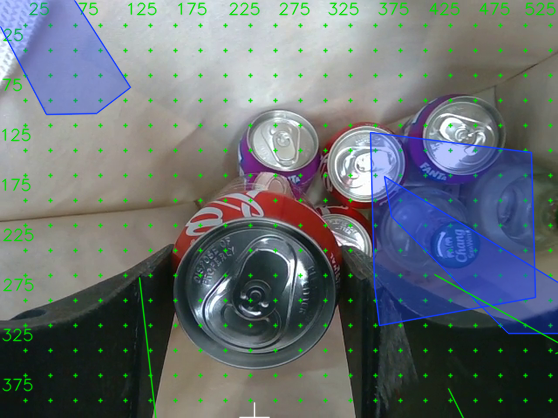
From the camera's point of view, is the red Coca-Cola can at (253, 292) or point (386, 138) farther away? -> point (386, 138)
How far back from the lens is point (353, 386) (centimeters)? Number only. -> 12.0
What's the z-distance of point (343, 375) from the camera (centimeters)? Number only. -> 20.6
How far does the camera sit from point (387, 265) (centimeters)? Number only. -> 27.6
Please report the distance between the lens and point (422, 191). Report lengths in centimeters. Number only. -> 25.0
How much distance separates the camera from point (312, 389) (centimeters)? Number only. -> 19.6
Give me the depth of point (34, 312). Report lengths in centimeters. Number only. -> 7.6
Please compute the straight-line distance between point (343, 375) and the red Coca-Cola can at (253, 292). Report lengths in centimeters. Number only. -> 12.7
